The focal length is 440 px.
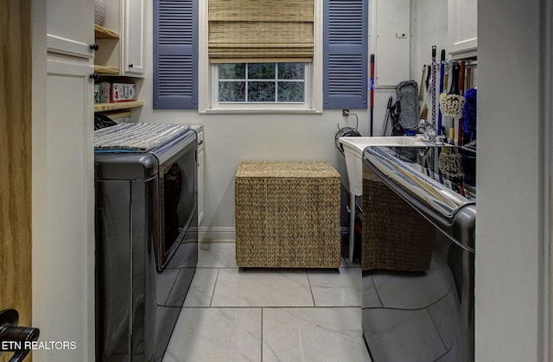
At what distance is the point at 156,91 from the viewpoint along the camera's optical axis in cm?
355

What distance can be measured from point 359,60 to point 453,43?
1.39m

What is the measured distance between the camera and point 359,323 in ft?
7.66

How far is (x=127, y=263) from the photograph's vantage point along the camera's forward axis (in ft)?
5.41

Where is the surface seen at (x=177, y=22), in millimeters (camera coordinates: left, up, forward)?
(783, 1252, 3496)

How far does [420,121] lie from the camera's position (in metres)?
3.13

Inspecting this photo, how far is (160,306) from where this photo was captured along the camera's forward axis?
1853 millimetres

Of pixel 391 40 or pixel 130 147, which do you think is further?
pixel 391 40

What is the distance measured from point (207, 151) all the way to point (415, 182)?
2573 mm

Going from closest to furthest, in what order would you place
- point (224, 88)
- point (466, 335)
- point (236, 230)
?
point (466, 335) → point (236, 230) → point (224, 88)

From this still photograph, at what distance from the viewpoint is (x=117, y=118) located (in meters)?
3.22

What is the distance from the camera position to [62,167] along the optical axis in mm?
1244

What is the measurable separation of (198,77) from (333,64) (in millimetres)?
1089

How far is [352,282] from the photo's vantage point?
290cm

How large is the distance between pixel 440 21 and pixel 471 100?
134 centimetres

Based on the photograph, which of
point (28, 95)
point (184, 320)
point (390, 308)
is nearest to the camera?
point (28, 95)

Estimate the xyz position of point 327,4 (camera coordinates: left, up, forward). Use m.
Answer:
(-0.40, 1.40, 3.50)

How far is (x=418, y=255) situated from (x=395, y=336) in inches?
16.2

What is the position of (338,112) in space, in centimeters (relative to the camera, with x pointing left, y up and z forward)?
(-51, 56, 362)

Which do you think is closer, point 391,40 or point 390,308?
point 390,308

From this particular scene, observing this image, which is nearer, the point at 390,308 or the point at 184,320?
the point at 390,308

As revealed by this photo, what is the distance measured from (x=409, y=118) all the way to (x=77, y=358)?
9.34ft

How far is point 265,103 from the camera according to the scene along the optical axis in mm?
3768
